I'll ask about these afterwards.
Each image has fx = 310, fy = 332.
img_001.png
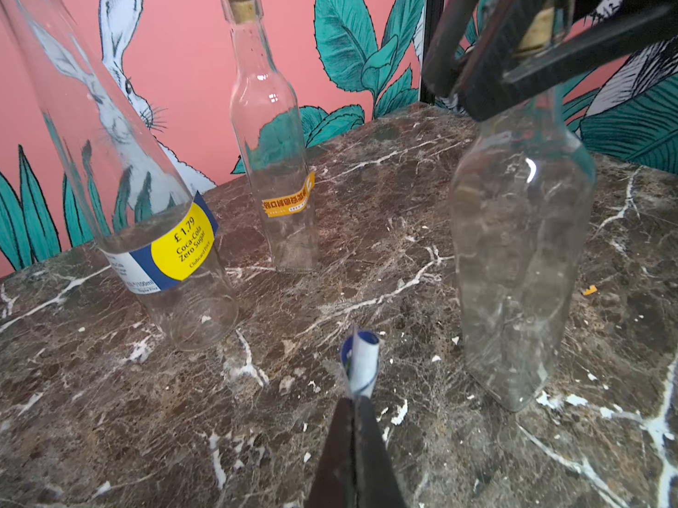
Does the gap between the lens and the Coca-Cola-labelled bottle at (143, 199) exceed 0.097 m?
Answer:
yes
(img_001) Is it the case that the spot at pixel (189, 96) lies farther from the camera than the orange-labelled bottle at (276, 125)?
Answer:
yes
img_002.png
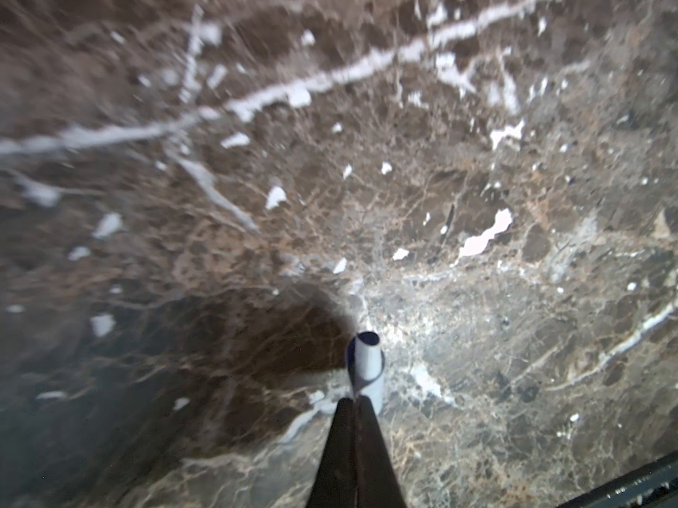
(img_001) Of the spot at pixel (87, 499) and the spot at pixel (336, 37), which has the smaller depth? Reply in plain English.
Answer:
In the comparison between the spot at pixel (87, 499) and the spot at pixel (336, 37), the closer to the camera is the spot at pixel (87, 499).
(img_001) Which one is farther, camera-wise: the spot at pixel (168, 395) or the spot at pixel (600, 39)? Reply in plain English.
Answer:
Between the spot at pixel (168, 395) and the spot at pixel (600, 39), the more distant from the lens is the spot at pixel (168, 395).
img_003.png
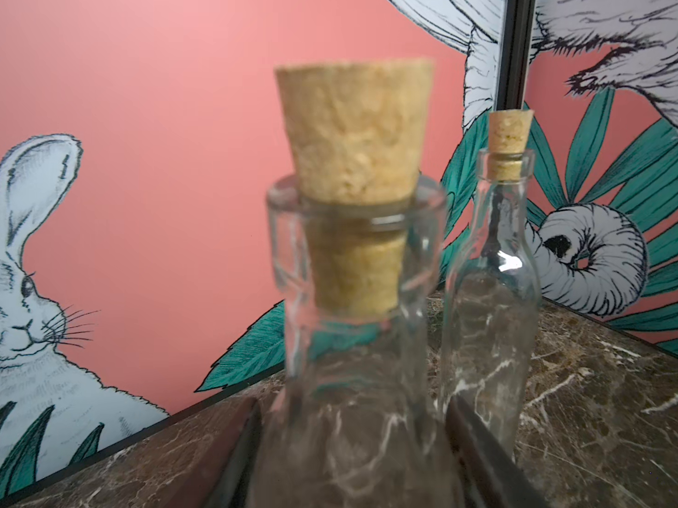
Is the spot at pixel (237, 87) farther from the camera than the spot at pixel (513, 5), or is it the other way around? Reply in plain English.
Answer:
In terms of distance to the camera, between the spot at pixel (237, 87) and the spot at pixel (513, 5) the larger belongs to the spot at pixel (513, 5).
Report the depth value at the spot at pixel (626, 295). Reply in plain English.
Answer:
The spot at pixel (626, 295) lies at roughly 0.454 m from the camera.
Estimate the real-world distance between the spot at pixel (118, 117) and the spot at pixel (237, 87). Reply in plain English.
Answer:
Going straight from the spot at pixel (118, 117) to the spot at pixel (237, 87) covers 0.109 m.
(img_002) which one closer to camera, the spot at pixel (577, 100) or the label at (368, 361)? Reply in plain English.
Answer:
Between the spot at pixel (577, 100) and the label at (368, 361), the lens is nearest to the label at (368, 361).
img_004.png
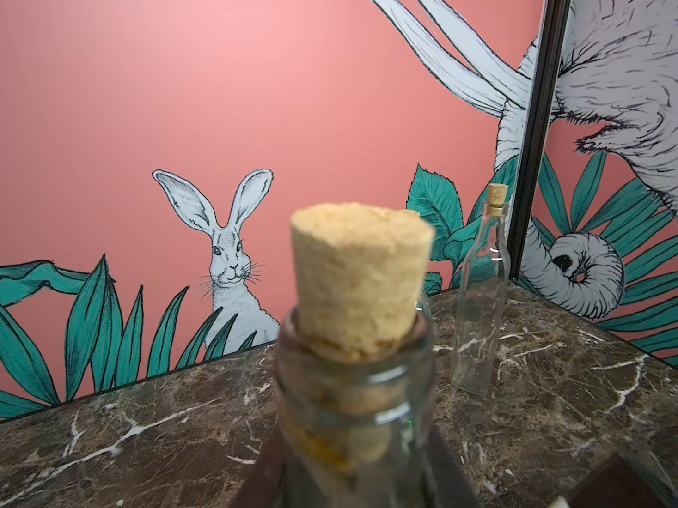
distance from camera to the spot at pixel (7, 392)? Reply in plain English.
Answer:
The estimated depth of the spot at pixel (7, 392) from the camera is 0.457 m.
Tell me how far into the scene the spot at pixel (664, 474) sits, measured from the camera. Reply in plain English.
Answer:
The spot at pixel (664, 474) lies at roughly 0.339 m from the camera.
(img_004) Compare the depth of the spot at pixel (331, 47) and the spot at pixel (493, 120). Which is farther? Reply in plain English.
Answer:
Out of the spot at pixel (331, 47) and the spot at pixel (493, 120), the one further from the camera is the spot at pixel (493, 120).
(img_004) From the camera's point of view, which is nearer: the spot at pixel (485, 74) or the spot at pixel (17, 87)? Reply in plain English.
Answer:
In the comparison between the spot at pixel (485, 74) and the spot at pixel (17, 87), the closer to the camera is the spot at pixel (17, 87).
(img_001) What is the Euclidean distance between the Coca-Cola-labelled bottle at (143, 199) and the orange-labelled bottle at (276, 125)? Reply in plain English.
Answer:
The distance of the Coca-Cola-labelled bottle at (143, 199) from the orange-labelled bottle at (276, 125) is about 0.116 m.
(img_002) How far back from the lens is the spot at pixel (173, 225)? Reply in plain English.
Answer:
The image puts the spot at pixel (173, 225) at a depth of 0.109 m.
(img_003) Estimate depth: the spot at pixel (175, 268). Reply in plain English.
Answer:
The image puts the spot at pixel (175, 268) at a depth of 0.339 m.
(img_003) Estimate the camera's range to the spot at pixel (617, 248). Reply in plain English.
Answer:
The spot at pixel (617, 248) sits 0.447 m from the camera.
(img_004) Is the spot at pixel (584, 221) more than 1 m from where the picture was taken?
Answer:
no
